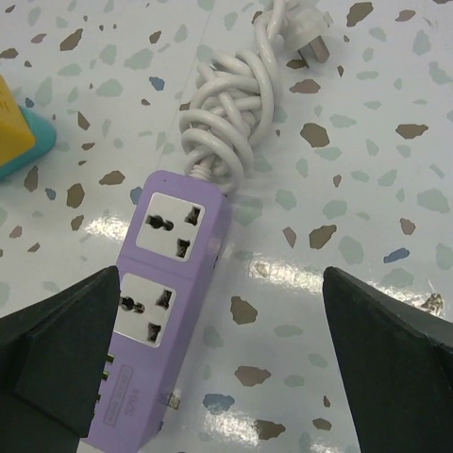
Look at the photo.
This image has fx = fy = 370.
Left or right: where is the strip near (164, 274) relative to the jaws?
left
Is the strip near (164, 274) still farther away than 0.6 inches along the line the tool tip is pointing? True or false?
true
